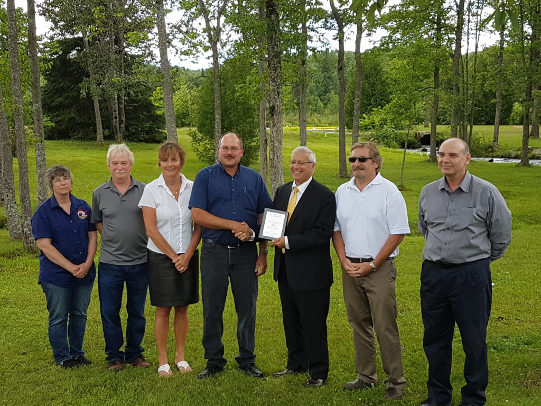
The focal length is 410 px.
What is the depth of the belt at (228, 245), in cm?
299.3
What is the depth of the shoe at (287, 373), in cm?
303.7
